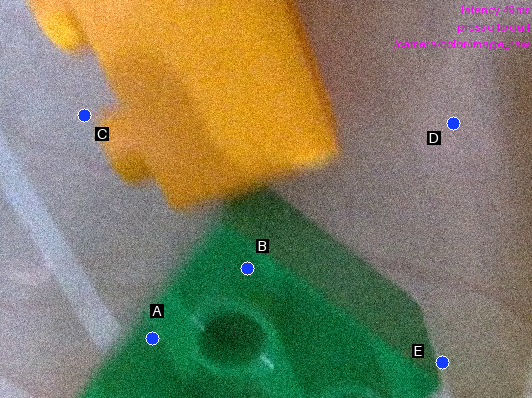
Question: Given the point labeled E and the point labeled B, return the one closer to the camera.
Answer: the point labeled B

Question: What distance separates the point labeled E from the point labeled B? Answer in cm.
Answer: 3.9 cm

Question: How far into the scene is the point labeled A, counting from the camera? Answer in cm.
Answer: 6.5 cm

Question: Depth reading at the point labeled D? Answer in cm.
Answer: 7.1 cm

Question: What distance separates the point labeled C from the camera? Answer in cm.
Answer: 7.5 cm

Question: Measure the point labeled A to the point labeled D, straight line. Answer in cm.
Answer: 4.4 cm

